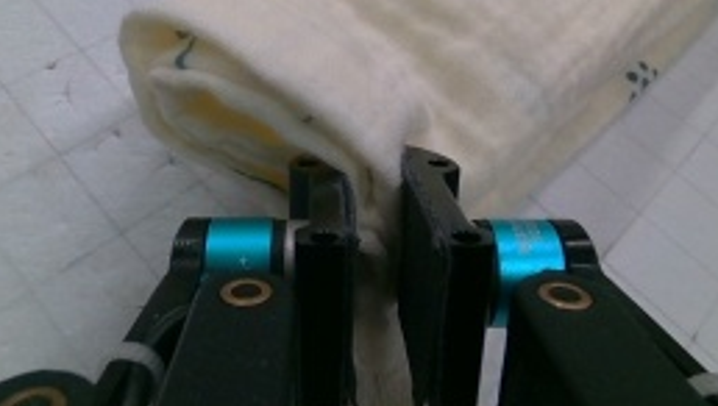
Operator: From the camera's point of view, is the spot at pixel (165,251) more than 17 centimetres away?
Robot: Nope
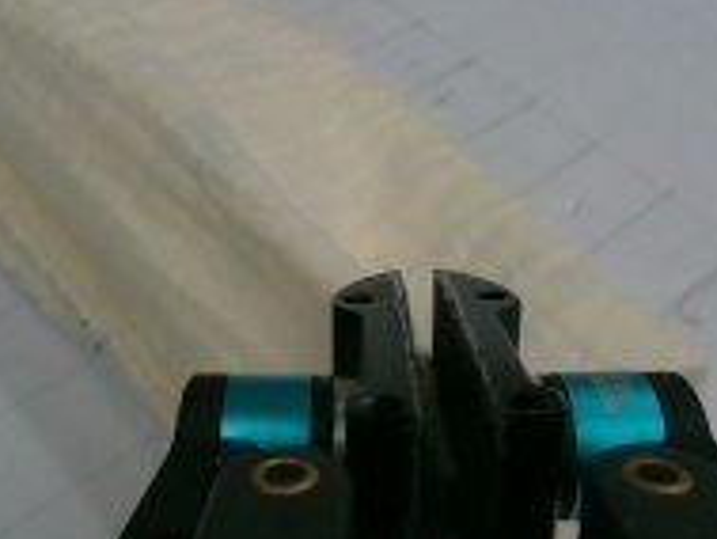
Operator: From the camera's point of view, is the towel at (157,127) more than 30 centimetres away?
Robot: Nope
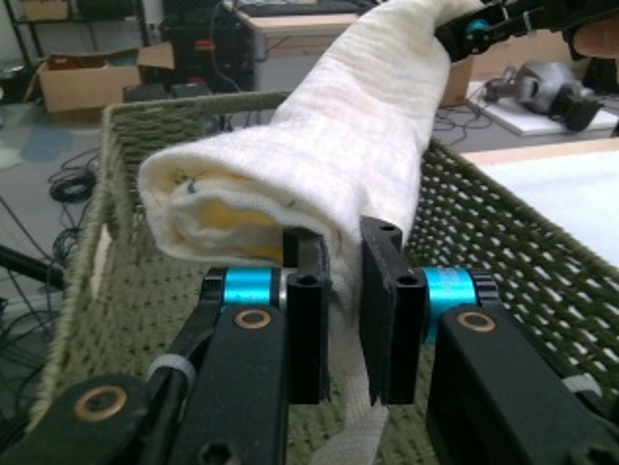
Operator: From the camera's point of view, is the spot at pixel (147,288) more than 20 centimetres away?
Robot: Yep
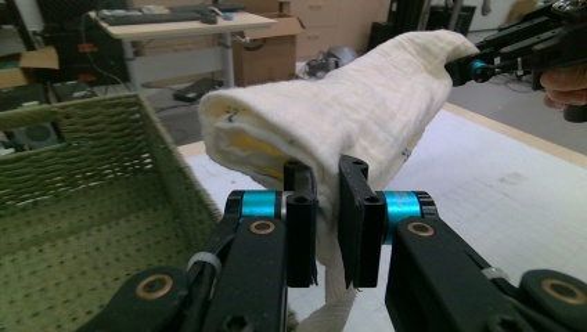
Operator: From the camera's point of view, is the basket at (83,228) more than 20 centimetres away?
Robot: Yep
